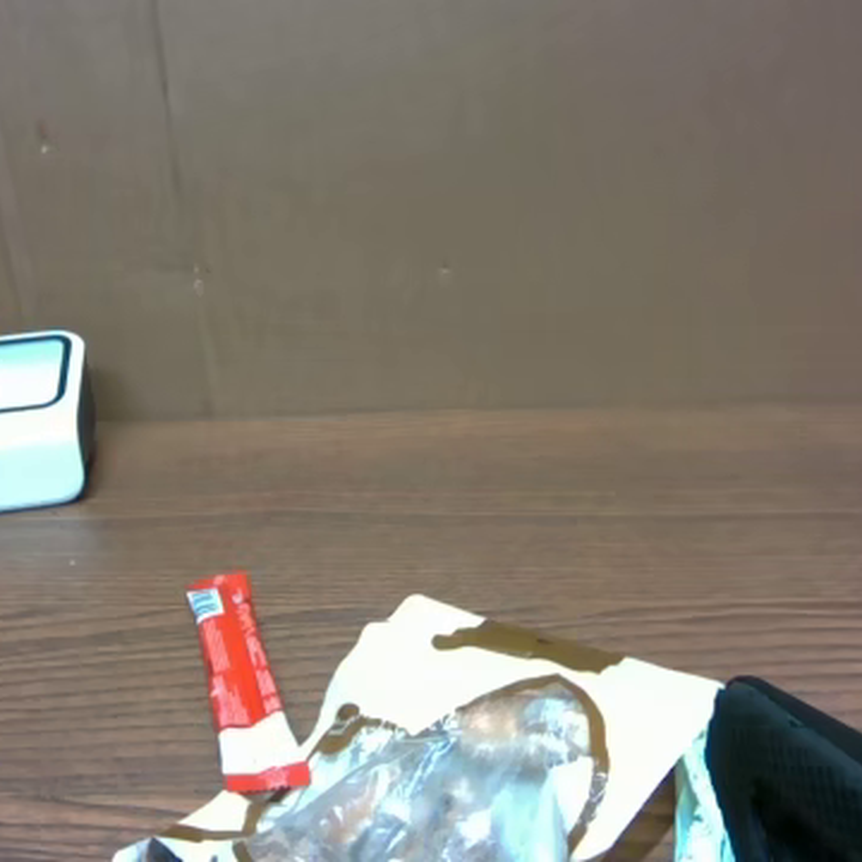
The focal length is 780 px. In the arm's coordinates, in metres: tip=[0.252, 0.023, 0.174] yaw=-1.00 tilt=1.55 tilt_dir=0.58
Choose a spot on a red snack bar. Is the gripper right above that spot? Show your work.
Red snack bar: pixel (264, 765)
Going straight down, the gripper lands: below the image
Error right in the image ≈ -0.043 m
Error up in the image ≈ 0.145 m
Image right, in the arm's axes = (cos(yaw), sin(yaw)) = (cos(-1.00), sin(-1.00)) = (0.540, -0.841)
Image up, in the arm's axes = (-sin(yaw), cos(yaw)) = (0.841, 0.540)
Move = error right × image right + error up × image up = -0.043 × (0.540, -0.841) + 0.145 × (0.841, 0.540) = (0.099, 0.114) m
Goal = tip + move = (0.252, 0.023) + (0.099, 0.114) = (0.351, 0.137) m
Length of the move = √(0.099² + 0.114²) = 0.151 m
Lined up (within 0.02 m)? 0.151 ≥ 0.02, so no
